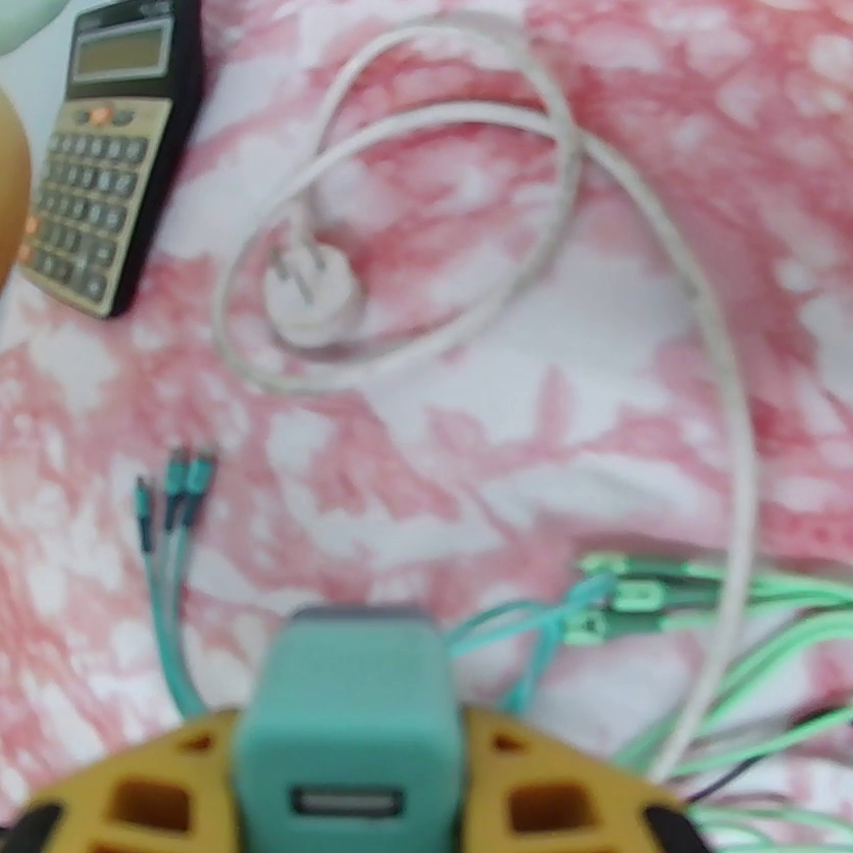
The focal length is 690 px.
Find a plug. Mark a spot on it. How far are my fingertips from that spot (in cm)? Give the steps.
Where the fingertips would meet: pixel (374, 757), depth ≈ 9.0 cm
Plug: pixel (311, 287), depth ≈ 24.1 cm
Forward = object depth - fingertip depth = 24.1 - 9.0 = 15.1 cm
Right of the fingertips ≈ -1.9 cm
Down from the fingertips ≈ -9.6 cm
Distance = sqrt(forward^2 + right^2 + down^2) = sqrt(15.1^2 + (-1.9)^2 + (-9.6)^2) = 18.0 cm
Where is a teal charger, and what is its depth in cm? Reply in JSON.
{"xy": [347, 744], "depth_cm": 6.4}
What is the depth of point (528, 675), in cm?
20.0
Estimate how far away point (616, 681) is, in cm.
18.5
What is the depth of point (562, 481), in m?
0.20
